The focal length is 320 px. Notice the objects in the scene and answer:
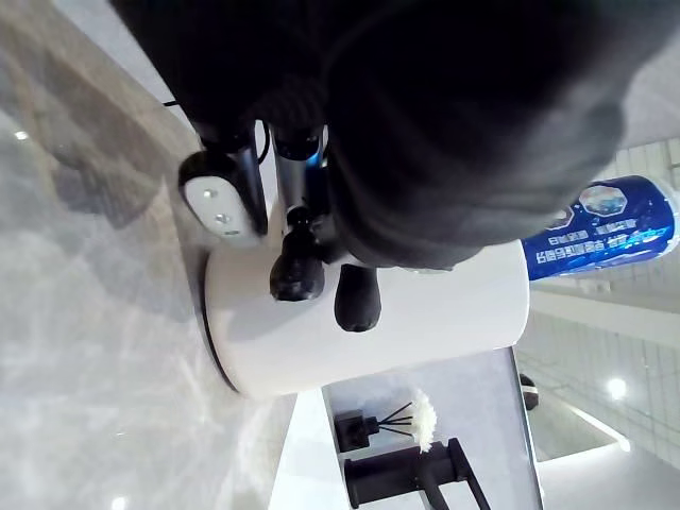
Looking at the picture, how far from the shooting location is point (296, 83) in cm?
6.4

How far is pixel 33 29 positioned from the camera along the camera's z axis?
87 mm

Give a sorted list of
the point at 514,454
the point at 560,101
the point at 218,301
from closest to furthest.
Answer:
the point at 560,101 → the point at 218,301 → the point at 514,454

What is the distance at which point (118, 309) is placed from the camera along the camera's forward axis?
0.10 m

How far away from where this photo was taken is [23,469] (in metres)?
0.06

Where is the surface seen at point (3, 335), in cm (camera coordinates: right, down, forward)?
(-7.2, 1.4, 6.6)

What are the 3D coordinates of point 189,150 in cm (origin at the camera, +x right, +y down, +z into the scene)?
(-8.1, -5.9, 16.5)

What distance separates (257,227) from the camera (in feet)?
0.37

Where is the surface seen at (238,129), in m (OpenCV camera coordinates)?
(-0.026, -0.033, 0.078)

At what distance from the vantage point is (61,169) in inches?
3.49

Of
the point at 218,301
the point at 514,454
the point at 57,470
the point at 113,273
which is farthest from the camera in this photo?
the point at 514,454

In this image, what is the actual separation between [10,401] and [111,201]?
6.4 cm

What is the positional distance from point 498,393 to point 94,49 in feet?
1.77

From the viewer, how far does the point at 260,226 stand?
115 millimetres

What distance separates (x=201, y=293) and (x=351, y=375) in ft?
0.27

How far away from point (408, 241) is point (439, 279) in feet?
0.26

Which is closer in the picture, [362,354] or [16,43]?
[16,43]

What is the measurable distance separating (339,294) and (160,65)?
81 mm

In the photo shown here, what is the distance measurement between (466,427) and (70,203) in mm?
518

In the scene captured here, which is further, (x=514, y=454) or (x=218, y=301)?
(x=514, y=454)

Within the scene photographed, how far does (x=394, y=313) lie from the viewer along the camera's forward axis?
14.5 cm

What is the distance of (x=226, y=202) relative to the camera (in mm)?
94

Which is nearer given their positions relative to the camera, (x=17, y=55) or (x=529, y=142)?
(x=529, y=142)
